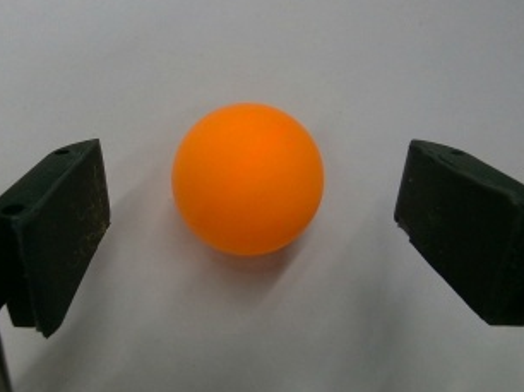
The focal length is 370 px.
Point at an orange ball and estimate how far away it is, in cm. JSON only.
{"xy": [249, 161], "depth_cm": 8.5}
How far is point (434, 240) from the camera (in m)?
0.09
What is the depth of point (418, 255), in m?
0.12
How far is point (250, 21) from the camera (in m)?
0.15
